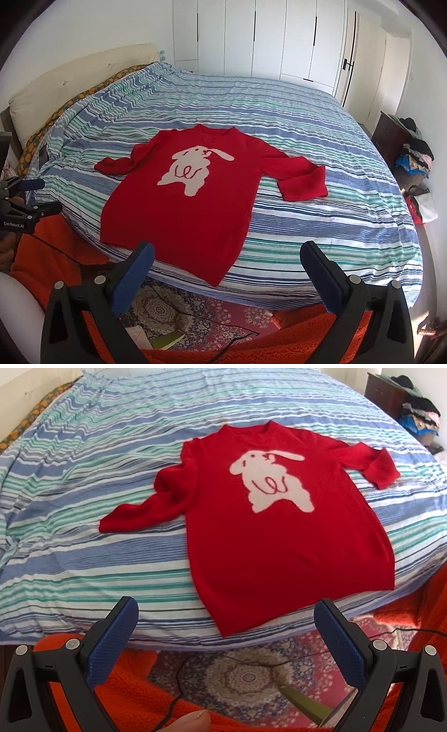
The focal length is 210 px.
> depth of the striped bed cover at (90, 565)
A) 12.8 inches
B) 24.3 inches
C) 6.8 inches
A) 12.8 inches
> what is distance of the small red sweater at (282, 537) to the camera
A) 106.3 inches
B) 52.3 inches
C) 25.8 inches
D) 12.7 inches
D) 12.7 inches
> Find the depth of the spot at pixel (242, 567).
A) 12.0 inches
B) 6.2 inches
A) 12.0 inches
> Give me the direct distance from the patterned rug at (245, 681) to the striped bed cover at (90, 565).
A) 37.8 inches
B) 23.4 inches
B) 23.4 inches
